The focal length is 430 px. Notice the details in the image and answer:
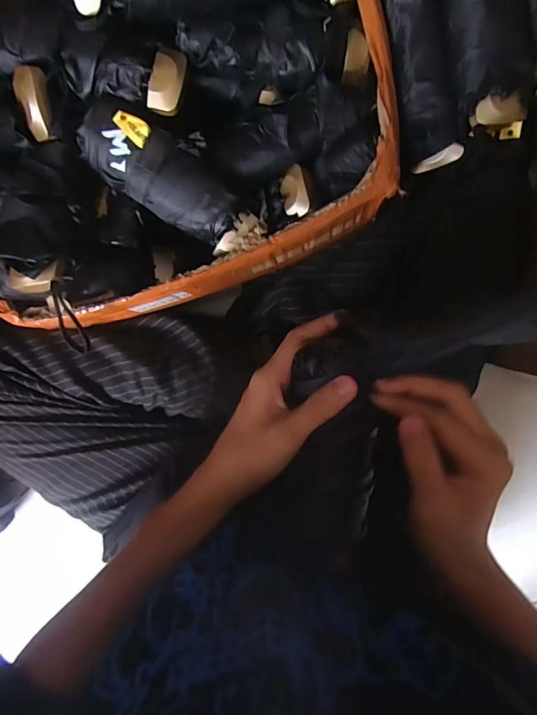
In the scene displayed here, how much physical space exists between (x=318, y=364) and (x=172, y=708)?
0.20m

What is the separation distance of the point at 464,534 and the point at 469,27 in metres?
0.37

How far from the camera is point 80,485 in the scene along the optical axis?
475mm

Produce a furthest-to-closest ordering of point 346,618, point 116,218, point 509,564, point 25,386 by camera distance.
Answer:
point 509,564 → point 25,386 → point 116,218 → point 346,618

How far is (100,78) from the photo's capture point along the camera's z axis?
0.34 m

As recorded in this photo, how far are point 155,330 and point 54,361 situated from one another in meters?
0.11

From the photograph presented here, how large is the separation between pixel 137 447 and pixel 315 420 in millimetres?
277

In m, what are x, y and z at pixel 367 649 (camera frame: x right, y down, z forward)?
(0.053, 0.157, 0.230)

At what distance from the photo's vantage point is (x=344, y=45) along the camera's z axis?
0.38 m

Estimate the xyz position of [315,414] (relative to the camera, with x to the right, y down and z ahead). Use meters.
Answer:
(0.030, 0.036, 0.274)

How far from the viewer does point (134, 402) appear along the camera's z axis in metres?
0.48

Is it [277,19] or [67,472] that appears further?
[67,472]

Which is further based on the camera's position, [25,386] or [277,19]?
[25,386]

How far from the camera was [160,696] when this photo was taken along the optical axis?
21.2 centimetres

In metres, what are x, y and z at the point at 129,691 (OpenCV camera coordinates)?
(-0.070, 0.169, 0.217)

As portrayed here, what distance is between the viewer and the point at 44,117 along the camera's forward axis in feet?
1.10

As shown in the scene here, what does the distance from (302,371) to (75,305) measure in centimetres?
22.5

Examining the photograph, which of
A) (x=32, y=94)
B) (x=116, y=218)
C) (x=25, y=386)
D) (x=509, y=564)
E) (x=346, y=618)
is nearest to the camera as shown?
(x=346, y=618)

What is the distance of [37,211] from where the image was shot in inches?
13.64

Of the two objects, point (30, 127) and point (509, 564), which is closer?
point (30, 127)

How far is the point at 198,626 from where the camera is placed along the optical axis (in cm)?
25.4

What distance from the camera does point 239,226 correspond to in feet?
1.27

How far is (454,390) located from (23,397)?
16.34 inches
